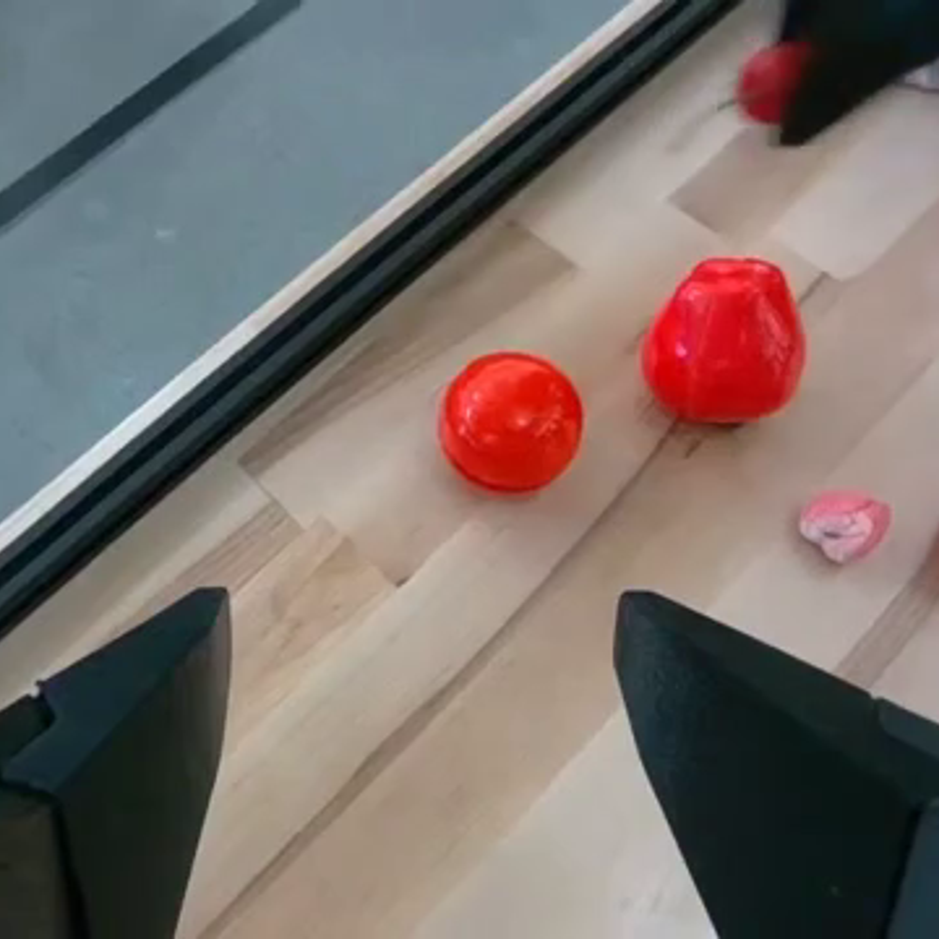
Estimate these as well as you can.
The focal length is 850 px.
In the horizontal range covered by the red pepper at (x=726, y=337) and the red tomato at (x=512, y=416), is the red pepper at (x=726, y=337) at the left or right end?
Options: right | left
right
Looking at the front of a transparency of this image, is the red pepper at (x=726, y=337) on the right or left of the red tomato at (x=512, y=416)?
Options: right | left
right
